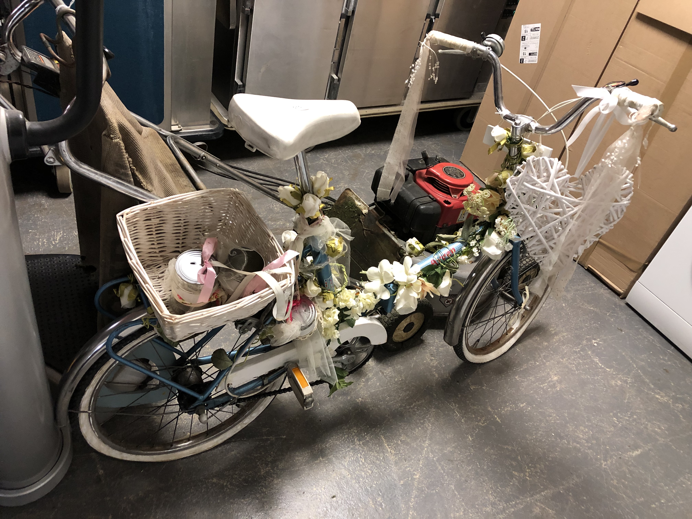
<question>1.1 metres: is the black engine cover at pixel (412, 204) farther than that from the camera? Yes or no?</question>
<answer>yes</answer>
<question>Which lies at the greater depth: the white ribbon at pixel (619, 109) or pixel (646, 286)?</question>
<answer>pixel (646, 286)</answer>
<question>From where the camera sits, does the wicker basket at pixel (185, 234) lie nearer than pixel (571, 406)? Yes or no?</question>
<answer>yes</answer>
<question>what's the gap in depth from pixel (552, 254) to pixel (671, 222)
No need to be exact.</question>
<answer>about 0.6 metres</answer>
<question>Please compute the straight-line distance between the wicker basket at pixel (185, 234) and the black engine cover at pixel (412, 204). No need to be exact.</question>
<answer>about 0.8 metres</answer>
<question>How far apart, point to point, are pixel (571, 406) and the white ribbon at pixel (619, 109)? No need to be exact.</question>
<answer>about 1.0 metres</answer>
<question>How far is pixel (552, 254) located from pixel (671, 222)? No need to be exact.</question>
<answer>about 0.9 metres</answer>
